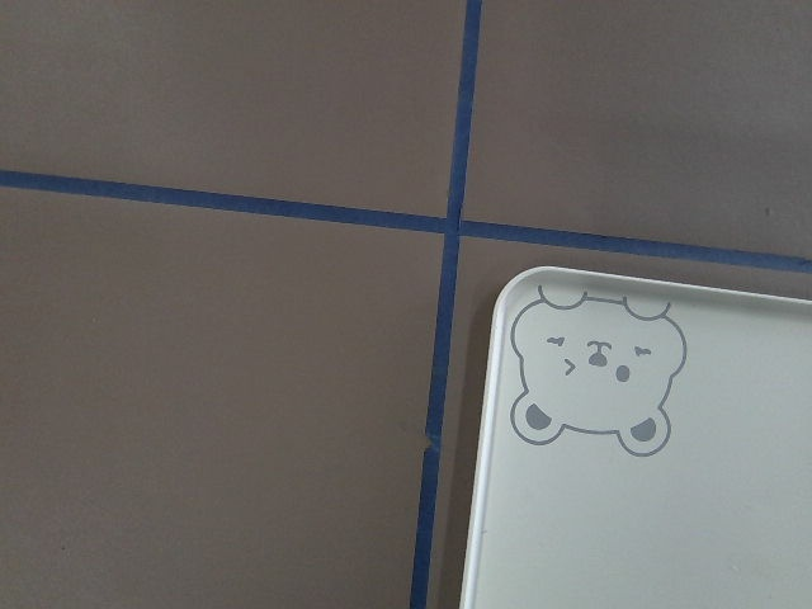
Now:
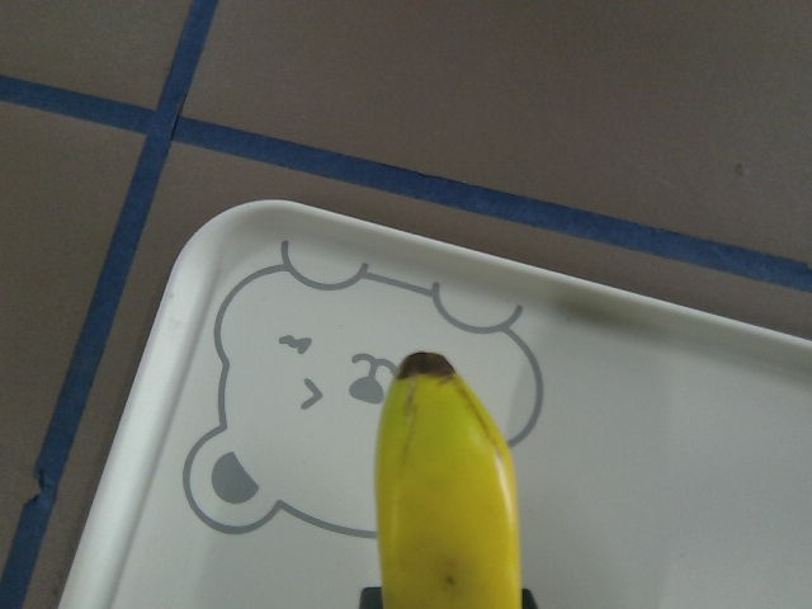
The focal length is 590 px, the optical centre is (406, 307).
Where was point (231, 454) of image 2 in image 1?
[533, 404]
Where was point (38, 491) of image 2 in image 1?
[430, 443]
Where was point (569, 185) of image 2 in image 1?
[683, 233]
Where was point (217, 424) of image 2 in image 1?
[523, 390]
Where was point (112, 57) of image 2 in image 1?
[411, 187]
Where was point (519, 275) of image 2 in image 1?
[668, 288]
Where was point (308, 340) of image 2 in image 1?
[562, 338]
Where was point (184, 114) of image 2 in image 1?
[463, 218]
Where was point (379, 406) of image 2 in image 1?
[605, 367]
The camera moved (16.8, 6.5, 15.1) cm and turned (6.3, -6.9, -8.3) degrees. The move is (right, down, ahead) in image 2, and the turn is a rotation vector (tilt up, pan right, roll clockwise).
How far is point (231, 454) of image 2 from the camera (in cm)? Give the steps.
In image 1: (533, 404)
Lens distortion: small
Corrected for the turn = (533, 404) rotated by (-6.3, 6.9, 8.3) degrees = (593, 500)
Shift in x = 593 - 231 = 362 px
Pixels from centre = 593 - 406 = 187 px
Depth = (focal length * move right - pixels from centre * move ahead) / shift = (590 * 16.8 - 187 * 15.1) / 362 = (9912 - 2823.7) / 362 = 7088.3 / 362 = 19.6 cm
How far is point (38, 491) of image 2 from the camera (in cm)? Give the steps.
In image 1: (430, 443)
Lens distortion: small
Corrected for the turn = (430, 443) rotated by (-6.3, 6.9, 8.3) degrees = (478, 522)
Shift in x = 478 - 38 = 440 px
Pixels from centre = 478 - 406 = 72 px
Depth = (focal length * move right - pixels from centre * move ahead) / shift = (590 * 16.8 - 72 * 15.1) / 440 = (9912 - 1087.2) / 440 = 8824.8 / 440 = 20.1 cm
